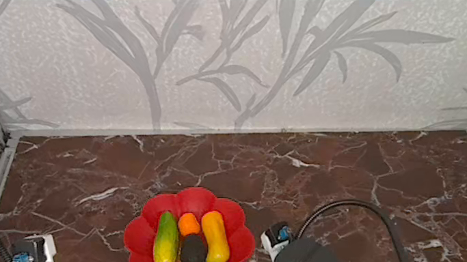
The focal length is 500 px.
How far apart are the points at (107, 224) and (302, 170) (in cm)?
45.7
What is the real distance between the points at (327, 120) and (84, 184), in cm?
61.0
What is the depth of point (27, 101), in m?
1.202
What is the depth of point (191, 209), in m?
1.064
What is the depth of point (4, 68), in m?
1.127
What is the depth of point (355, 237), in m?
1.058
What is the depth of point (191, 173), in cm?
115.6
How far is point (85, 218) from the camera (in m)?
1.081
